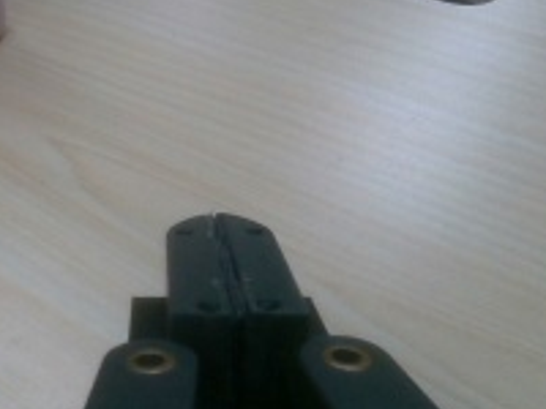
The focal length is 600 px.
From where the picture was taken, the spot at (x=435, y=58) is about 13.3 in away.
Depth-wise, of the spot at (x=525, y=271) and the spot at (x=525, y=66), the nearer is the spot at (x=525, y=271).
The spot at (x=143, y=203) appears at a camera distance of 9.4 in.
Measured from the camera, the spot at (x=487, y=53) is 13.6 in away.
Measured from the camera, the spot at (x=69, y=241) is 8.6 in away.
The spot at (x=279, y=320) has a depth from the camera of 3.0 in.
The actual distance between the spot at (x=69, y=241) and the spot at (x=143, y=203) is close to 1.4 in.
